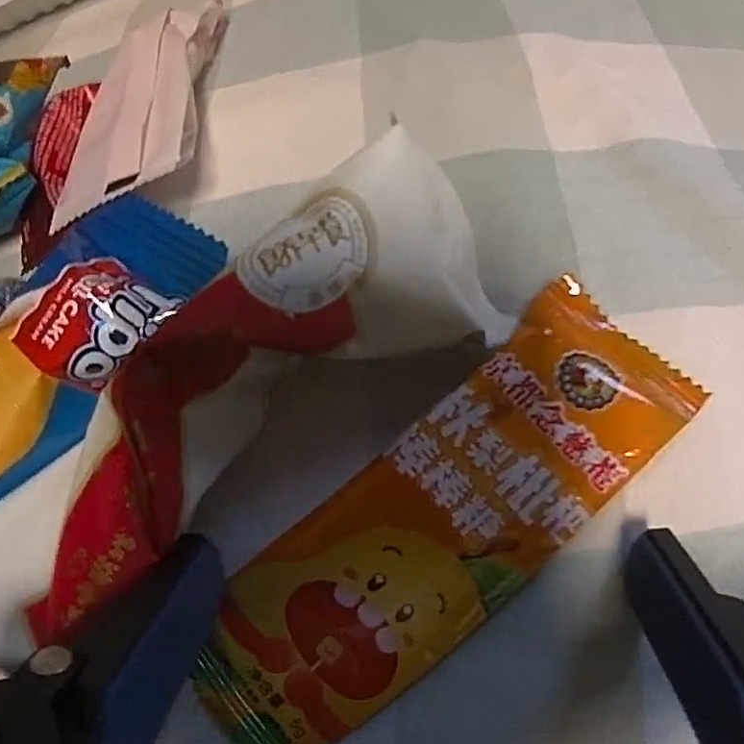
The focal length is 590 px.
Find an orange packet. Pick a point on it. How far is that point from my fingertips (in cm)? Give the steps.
Where the fingertips would meet: pixel (426, 540), depth ≈ 12.9 cm
Orange packet: pixel (357, 602), depth ≈ 11.6 cm
Forward = object depth - fingertip depth = 11.6 - 12.9 = -1.3 cm
Right of the fingertips ≈ -1.5 cm
Down from the fingertips ≈ 1.0 cm
Distance = sqrt(forward^2 + right^2 + down^2) = sqrt((-1.3)^2 + (-1.5)^2 + 1.0^2) = 2.2 cm
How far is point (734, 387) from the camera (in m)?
0.13
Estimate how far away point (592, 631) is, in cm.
11.6
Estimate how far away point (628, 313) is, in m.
0.14
